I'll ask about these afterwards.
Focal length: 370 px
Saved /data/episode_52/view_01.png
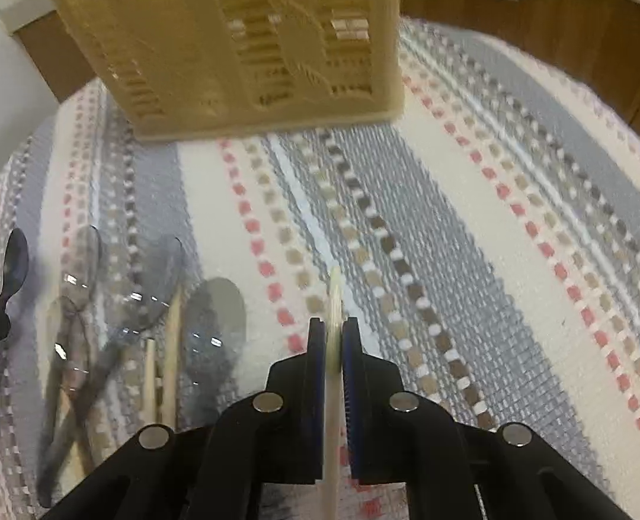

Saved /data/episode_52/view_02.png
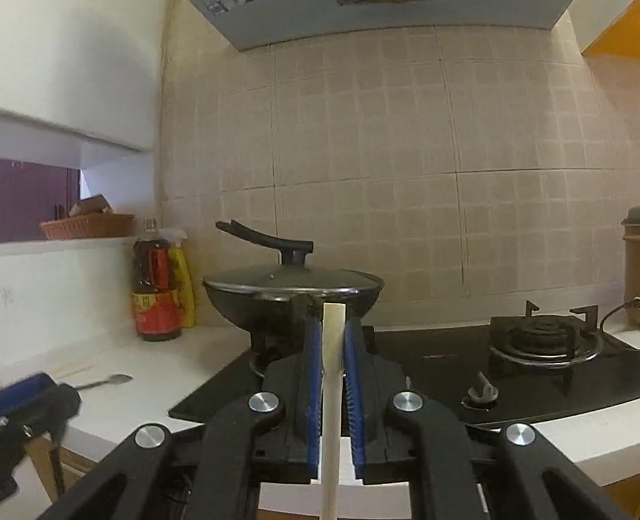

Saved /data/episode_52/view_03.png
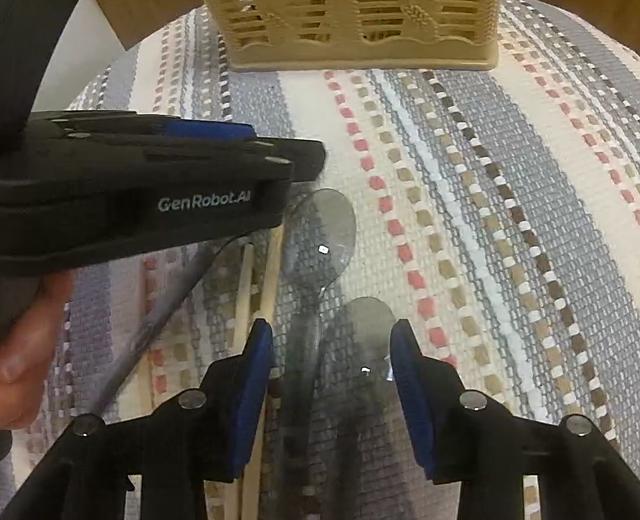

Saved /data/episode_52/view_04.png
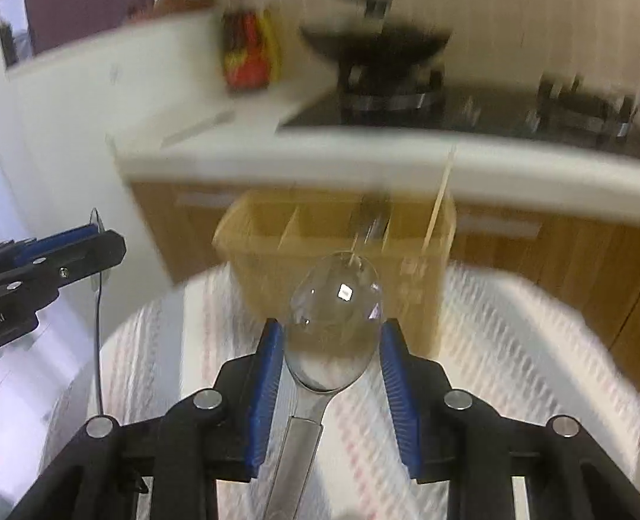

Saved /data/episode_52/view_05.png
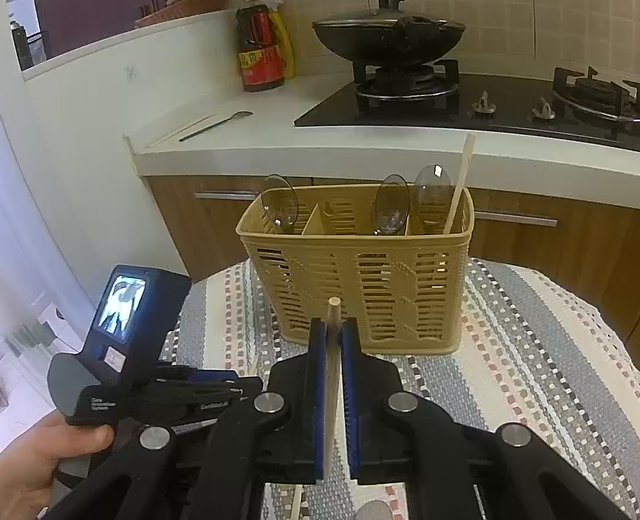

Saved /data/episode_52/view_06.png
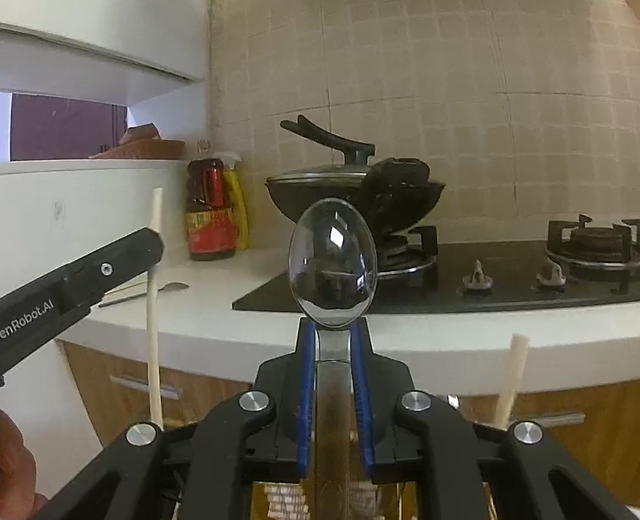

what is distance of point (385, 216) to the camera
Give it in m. ~0.520 m.
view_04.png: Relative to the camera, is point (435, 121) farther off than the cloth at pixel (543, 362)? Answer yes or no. Yes.
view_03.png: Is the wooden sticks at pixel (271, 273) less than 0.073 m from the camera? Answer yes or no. No.
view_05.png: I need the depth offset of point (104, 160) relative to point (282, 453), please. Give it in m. ~0.532 m.
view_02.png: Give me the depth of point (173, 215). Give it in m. ~0.969 m.
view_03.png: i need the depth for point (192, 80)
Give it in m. ~0.239 m.
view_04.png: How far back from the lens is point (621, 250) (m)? ~0.402 m.
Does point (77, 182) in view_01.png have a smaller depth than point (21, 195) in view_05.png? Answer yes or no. Yes.
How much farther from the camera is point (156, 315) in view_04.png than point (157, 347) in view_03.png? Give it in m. 0.276 m.
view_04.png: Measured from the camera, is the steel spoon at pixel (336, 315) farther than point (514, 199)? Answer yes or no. No.
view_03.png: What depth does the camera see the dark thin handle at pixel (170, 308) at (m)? ~0.167 m.
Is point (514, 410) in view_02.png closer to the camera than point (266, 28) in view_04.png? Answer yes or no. Yes.
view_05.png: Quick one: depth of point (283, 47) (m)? ~0.915 m.
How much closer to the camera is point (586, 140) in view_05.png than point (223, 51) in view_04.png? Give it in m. 0.452 m.
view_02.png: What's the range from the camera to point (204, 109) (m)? ~0.926 m.
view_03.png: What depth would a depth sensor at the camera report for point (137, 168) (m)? ~0.068 m.
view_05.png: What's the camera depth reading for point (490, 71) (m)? ~0.800 m.
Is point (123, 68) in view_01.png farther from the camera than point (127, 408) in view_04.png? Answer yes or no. No.
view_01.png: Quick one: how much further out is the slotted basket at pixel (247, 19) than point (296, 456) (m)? ~0.067 m.
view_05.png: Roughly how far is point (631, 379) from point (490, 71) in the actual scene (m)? ~0.849 m.
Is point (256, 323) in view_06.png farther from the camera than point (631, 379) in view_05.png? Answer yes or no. Yes.
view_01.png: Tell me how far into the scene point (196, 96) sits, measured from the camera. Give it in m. ~0.186 m.
